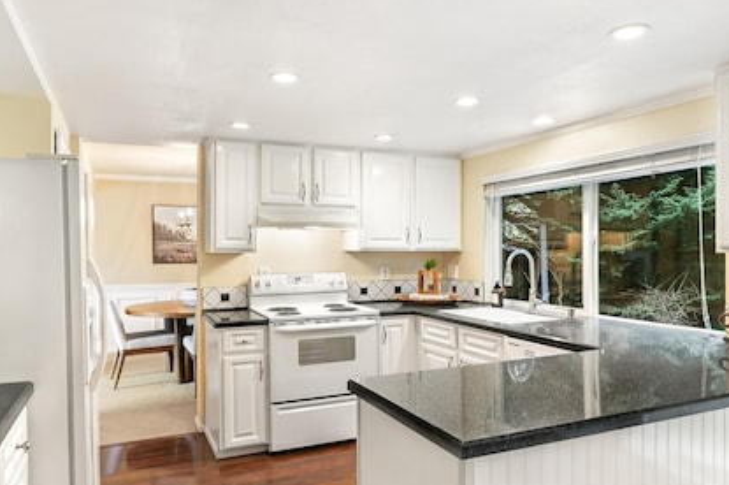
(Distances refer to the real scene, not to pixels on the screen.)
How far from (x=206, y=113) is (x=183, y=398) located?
2.87 metres

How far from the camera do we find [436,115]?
3.38 m

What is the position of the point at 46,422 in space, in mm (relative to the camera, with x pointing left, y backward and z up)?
(1128, -1894, -640)

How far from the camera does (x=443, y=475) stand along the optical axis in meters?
1.35

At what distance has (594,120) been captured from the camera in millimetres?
3416

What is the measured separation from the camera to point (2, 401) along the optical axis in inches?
65.9

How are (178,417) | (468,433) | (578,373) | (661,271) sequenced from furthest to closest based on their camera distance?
(178,417) → (661,271) → (578,373) → (468,433)

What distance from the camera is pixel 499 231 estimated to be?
4.47 metres

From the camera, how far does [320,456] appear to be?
3.57 metres

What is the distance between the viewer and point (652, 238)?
3.30 meters

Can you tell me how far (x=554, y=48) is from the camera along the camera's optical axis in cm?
231

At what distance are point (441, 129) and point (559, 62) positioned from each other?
133 centimetres

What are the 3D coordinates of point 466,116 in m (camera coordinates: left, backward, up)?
(-0.62, -3.42, 0.76)

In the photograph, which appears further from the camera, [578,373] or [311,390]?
[311,390]

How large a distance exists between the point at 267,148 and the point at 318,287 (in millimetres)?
1151

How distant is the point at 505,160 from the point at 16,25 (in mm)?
3230

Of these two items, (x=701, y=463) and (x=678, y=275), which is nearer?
(x=701, y=463)

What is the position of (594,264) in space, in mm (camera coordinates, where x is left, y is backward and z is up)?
(-1536, -3674, -154)

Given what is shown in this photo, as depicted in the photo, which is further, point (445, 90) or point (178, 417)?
point (178, 417)

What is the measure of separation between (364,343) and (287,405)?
27.0 inches

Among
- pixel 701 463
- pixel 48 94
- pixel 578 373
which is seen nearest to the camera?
pixel 701 463

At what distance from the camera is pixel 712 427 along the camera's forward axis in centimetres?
163

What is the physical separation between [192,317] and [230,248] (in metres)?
1.94
